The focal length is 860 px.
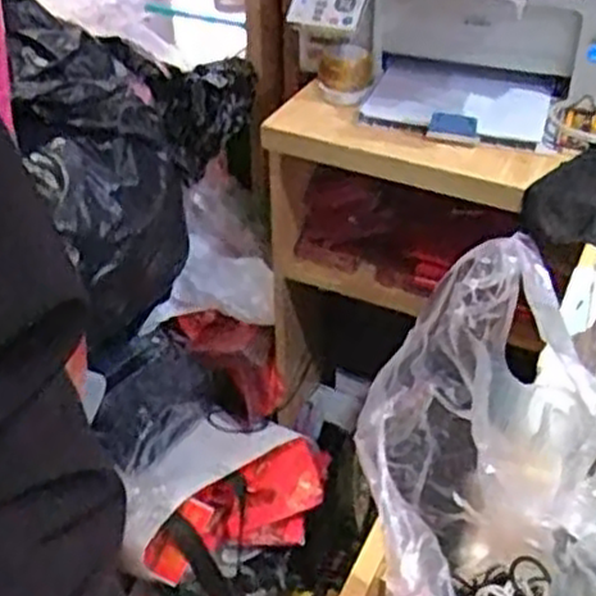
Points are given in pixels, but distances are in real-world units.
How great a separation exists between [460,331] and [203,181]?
85.1 cm

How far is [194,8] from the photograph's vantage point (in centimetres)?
131.8

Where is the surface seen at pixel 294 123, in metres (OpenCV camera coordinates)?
(-0.005, -0.212, 1.040)

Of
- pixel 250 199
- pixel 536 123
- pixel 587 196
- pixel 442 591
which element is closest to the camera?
pixel 442 591

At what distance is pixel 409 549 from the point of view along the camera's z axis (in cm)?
41.8

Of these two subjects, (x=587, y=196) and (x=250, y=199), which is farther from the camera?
(x=250, y=199)

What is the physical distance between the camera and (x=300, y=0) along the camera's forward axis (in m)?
1.02

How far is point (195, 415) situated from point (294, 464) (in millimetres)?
161

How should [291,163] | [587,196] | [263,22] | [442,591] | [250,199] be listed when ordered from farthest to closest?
1. [250,199]
2. [263,22]
3. [291,163]
4. [587,196]
5. [442,591]

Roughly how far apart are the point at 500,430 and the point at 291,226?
2.395 feet

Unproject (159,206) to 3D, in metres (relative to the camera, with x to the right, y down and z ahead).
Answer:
(-0.176, -0.117, 1.111)

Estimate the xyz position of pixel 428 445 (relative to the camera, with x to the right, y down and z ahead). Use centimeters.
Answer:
(7.8, 8.7, 51.3)

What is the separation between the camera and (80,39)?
1149 mm

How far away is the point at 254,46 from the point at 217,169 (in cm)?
19.1

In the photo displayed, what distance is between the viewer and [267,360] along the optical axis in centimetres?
126.3

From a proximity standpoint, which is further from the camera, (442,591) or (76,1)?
(76,1)

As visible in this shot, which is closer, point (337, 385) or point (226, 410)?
point (226, 410)

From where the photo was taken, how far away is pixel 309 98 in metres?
1.07

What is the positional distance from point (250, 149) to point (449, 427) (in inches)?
32.99

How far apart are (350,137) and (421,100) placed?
112 mm

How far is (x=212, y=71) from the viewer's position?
1.23 m

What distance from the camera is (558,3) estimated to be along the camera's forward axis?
92.2cm

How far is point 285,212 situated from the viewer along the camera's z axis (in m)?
1.14
